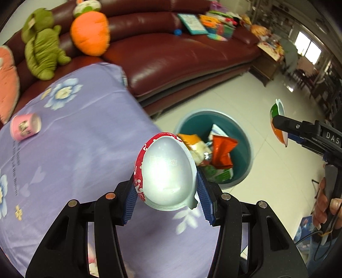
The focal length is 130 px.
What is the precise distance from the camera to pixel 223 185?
26.5 cm

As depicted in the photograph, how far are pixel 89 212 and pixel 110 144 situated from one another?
17.7cm

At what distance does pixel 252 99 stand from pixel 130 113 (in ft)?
4.520

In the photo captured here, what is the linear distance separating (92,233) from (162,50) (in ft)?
2.454

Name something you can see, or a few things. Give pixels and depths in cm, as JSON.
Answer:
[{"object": "sofa", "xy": [181, 53], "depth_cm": 56.9}]

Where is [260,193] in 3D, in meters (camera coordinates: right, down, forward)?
(0.629, 0.365, 0.667)

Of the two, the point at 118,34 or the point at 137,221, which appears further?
the point at 118,34

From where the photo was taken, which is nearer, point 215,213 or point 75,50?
point 215,213

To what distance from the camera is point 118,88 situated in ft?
0.993

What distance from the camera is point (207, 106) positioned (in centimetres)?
99.0

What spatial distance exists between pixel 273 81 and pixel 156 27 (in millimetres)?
2068

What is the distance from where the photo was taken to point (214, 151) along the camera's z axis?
0.360 meters

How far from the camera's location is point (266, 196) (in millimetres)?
652

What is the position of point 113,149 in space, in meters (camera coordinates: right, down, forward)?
(-0.095, 0.019, 0.220)

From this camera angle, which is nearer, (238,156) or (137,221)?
(137,221)

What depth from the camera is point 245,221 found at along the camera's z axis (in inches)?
2.32

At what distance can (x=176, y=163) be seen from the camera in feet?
0.378

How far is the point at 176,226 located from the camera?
16.8cm
